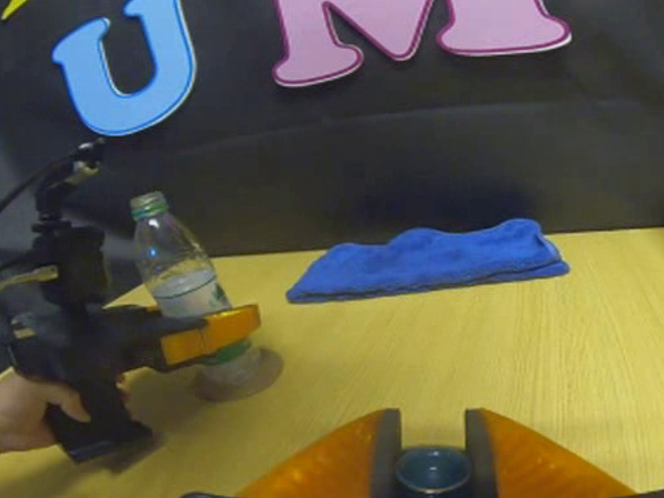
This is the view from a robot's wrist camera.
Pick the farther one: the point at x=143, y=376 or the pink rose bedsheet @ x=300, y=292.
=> No pink rose bedsheet visible
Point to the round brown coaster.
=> x=243, y=378
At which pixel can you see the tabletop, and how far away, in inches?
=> x=640, y=371, 10 inches
